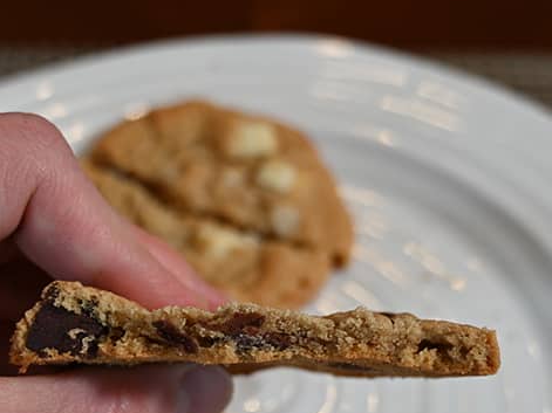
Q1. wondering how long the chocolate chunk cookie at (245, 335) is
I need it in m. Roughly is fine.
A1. 0.09 meters

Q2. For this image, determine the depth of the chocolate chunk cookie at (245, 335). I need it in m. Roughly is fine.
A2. 0.23 meters

